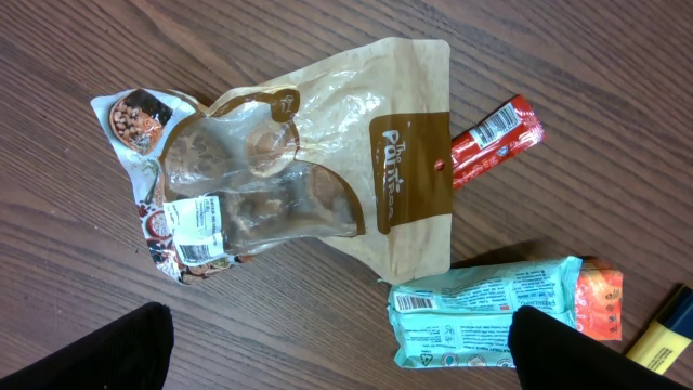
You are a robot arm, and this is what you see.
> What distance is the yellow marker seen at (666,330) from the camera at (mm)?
Looks like 261 millimeters.
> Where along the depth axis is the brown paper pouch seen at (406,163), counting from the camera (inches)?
Estimated at 8.4 inches.
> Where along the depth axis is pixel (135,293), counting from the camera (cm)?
It's 27.7 centimeters away.
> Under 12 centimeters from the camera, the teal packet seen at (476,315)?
No.
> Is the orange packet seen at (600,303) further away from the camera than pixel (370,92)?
Yes.
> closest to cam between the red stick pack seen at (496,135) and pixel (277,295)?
The red stick pack seen at (496,135) is in front.
